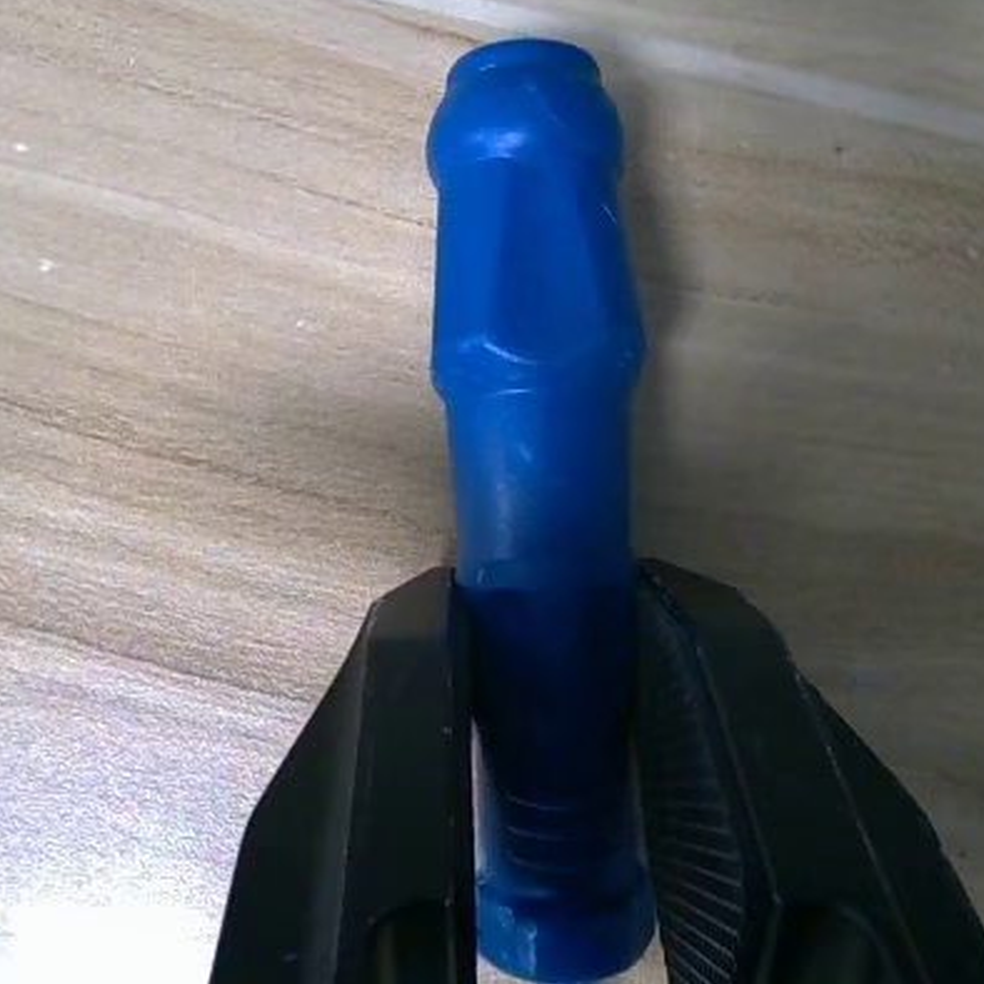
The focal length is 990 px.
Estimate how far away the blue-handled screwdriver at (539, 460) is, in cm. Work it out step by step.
True span ≈ 8.8 cm
Edge pixels: (530, 40), (552, 981)
Apparent span = √((552 - 530)² + (981 - 40)²) = 941 px
Distance = focal length · true span / apparent span = 990 · 8.8 / 941 = 9.3 cm
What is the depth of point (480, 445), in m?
0.090
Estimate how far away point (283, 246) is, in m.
0.111
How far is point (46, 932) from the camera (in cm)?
10.6
